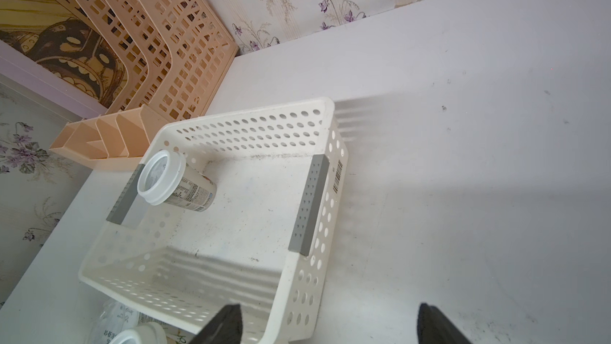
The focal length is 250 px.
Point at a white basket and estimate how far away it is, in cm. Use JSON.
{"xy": [195, 261], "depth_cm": 33.2}
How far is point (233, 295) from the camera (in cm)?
28.2
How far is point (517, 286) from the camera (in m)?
0.186
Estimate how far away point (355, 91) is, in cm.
35.8
